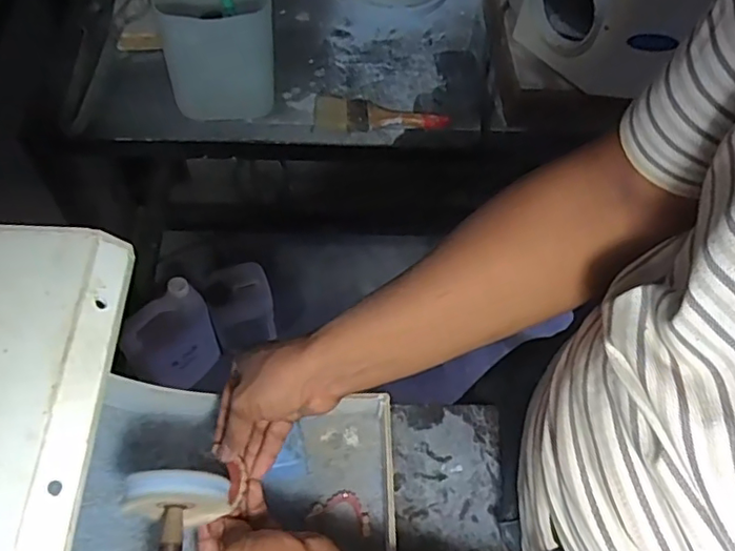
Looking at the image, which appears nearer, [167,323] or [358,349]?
[358,349]

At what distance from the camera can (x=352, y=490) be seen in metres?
0.599

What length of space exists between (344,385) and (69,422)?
21.3 cm

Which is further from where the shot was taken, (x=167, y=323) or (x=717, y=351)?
(x=167, y=323)

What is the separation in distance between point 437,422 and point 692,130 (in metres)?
0.412

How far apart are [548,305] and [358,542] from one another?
29.7 cm

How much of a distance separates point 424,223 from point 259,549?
1131mm

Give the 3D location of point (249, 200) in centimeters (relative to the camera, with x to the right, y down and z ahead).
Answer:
(-32.9, -20.9, 166.9)

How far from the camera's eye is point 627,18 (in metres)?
0.755

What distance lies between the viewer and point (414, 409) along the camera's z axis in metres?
0.656

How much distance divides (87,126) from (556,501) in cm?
74.2

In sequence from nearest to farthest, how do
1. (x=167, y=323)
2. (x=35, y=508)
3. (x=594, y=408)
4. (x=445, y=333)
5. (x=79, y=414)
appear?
(x=35, y=508) → (x=79, y=414) → (x=594, y=408) → (x=445, y=333) → (x=167, y=323)

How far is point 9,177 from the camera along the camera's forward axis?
0.786m

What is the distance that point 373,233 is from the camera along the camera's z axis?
4.954ft

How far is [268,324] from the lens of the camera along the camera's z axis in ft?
4.472

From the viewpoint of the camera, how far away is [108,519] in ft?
1.830

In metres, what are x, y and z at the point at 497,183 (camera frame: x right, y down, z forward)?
(0.316, -0.225, 1.476)

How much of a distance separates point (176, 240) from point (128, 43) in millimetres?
689

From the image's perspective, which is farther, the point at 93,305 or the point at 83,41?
the point at 83,41

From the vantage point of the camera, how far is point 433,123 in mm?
894

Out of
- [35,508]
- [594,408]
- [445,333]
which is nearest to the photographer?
[35,508]

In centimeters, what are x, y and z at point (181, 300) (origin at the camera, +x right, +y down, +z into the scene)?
(-36.6, 4.8, 117.9)

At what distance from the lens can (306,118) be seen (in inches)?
35.37
